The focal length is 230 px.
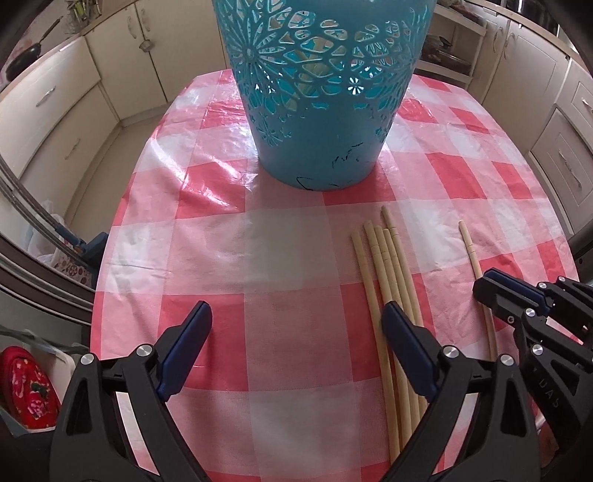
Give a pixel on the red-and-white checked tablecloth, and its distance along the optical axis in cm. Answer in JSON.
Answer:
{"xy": [277, 240], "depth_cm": 14.3}

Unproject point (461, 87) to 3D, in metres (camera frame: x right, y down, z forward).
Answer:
(0.783, -0.722, 0.668)

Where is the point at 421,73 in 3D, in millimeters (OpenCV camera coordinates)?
(548, -722, 676)

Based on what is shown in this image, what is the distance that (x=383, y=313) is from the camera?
0.113 m

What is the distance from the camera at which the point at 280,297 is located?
0.413 ft

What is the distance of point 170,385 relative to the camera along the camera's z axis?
61 millimetres

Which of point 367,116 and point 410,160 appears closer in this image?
point 367,116

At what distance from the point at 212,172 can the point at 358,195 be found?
0.380 feet

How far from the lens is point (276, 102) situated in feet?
0.329

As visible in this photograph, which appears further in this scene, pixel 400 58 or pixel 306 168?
pixel 306 168

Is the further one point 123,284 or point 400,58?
point 123,284

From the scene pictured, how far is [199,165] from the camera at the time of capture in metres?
0.177

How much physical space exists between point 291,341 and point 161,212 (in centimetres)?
13.3

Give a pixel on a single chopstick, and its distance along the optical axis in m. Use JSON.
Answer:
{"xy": [469, 248], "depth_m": 0.135}

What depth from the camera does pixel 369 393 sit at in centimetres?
9.8

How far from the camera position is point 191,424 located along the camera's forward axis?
3.44 inches

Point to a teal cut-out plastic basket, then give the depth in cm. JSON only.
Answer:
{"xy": [318, 111], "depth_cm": 9.9}

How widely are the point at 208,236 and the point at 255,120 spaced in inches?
3.19

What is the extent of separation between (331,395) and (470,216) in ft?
0.556

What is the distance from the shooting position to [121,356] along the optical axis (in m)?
0.103
